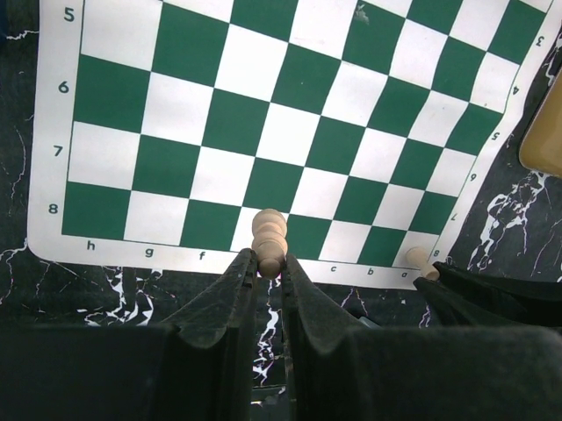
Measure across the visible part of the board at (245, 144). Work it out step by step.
True size ~ 33.9 cm
Opposite edges: (33, 144), (501, 144)
Apparent size = 501 - 33 = 468 px
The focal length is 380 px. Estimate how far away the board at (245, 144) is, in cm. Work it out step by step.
Depth = focal length * true size / apparent size = 380 * 33.9 / 468 = 27.5 cm
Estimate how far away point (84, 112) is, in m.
0.21
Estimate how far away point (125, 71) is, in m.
0.21
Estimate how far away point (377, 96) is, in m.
0.26
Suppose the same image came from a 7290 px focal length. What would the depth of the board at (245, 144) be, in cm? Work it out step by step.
Depth = focal length * true size / apparent size = 7290 * 33.9 / 468 = 528.1 cm
